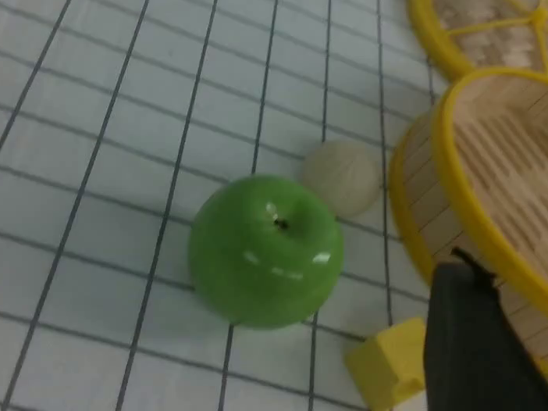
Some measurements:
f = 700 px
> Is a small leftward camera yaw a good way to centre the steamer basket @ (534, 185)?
no
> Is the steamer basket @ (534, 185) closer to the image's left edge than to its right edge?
no
